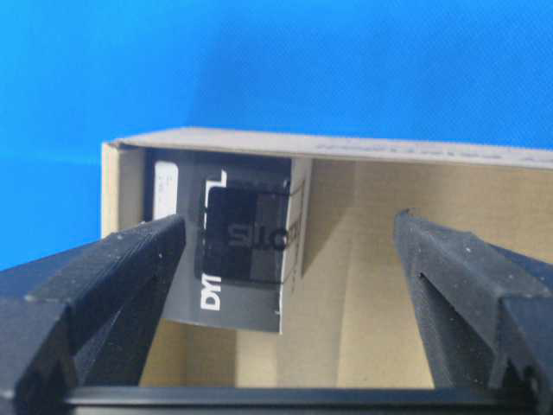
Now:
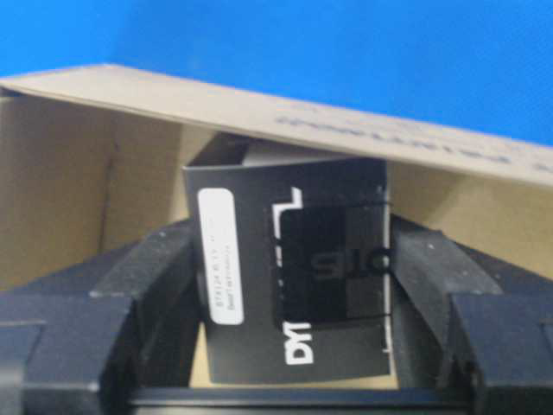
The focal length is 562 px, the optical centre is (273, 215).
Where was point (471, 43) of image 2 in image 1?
[473, 71]
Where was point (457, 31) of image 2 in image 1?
[460, 63]
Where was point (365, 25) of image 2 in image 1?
[382, 69]
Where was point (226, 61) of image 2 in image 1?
[273, 113]
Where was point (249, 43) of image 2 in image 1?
[290, 96]
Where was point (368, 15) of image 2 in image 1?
[384, 60]
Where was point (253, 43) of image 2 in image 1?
[293, 95]
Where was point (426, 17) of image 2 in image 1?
[432, 56]
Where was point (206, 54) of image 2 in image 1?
[256, 109]
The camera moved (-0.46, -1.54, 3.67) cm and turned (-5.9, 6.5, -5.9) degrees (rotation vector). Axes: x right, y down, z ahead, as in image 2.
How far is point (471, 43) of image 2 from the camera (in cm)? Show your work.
Same point in image 1: (473, 71)
Lens distortion: small
Without the rotation = (473, 71) rotated by (5.9, -6.5, 5.9) degrees = (425, 32)
Disparity in x = 425 − 471 = -46 px
Pixels from centre = 425 − 273 = 152 px
Depth = (focal length × move right − pixels from centre × move ahead) / disparity = (562 × (-0.46) − 152 × 3.67) / (-46) = (-258.52 − 557.84) / (-46) = -816.36 / (-46) = 17.7 cm
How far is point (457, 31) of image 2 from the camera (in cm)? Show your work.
Same point in image 1: (460, 63)
Lens distortion: small
Without the rotation = (460, 63) rotated by (5.9, -6.5, 5.9) degrees = (414, 22)
Disparity in x = 414 − 457 = -43 px
Pixels from centre = 414 − 273 = 141 px
Depth = (focal length × move right − pixels from centre × move ahead) / disparity = (562 × (-0.46) − 141 × 3.67) / (-43) = (-258.52 − 517.47) / (-43) = -775.99 / (-43) = 18.0 cm
